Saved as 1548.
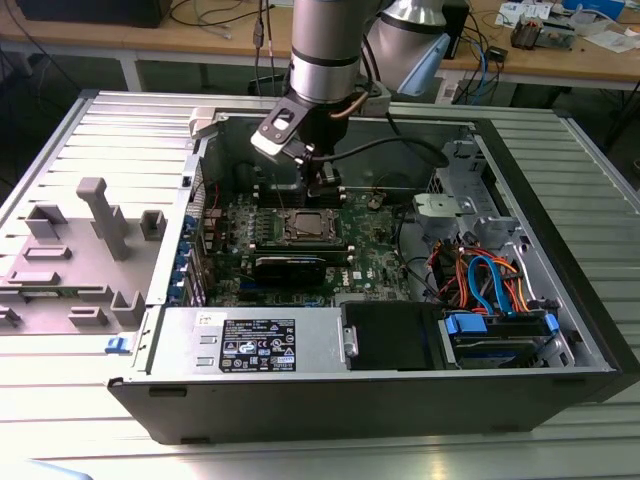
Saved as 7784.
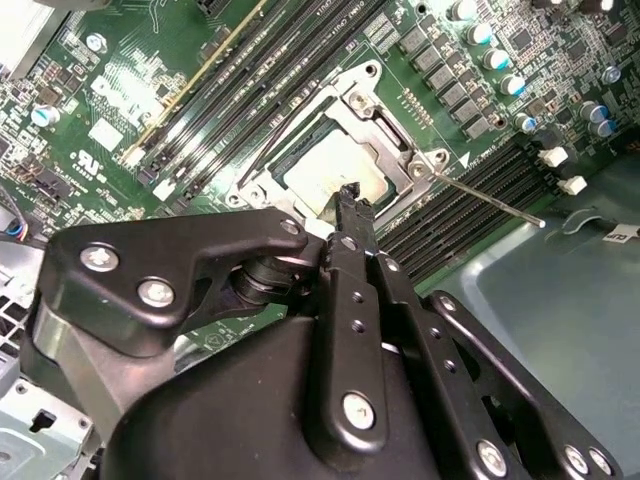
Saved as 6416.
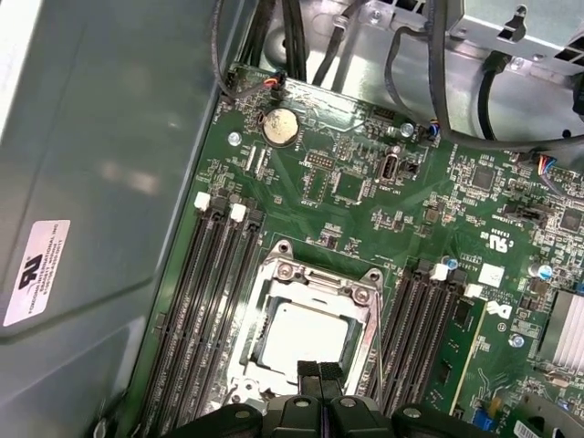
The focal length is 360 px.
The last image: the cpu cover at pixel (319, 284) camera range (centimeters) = 20.6
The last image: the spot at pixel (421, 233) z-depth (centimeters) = 21.1
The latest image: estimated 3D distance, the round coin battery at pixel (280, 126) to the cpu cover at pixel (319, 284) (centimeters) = 9.3
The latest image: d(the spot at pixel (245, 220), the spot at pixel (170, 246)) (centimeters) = 4.9
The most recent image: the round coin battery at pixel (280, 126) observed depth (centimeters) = 20.5
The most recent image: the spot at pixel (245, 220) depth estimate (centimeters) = 20.3
